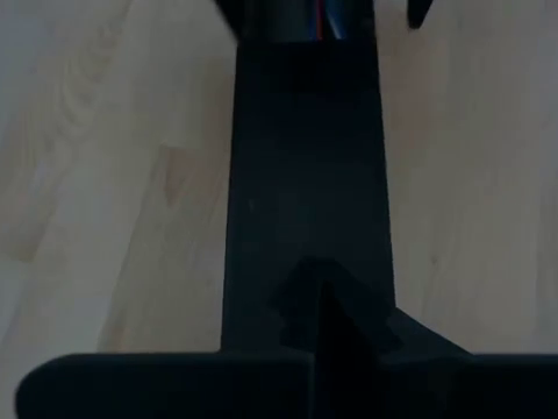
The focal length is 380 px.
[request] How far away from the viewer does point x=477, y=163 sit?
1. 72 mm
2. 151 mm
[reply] 2.
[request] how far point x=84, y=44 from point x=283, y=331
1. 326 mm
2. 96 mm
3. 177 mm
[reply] 3.
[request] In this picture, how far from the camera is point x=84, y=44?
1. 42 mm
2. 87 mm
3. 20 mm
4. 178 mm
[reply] 4.
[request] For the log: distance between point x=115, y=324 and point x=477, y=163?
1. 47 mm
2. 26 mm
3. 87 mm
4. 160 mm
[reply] 4.
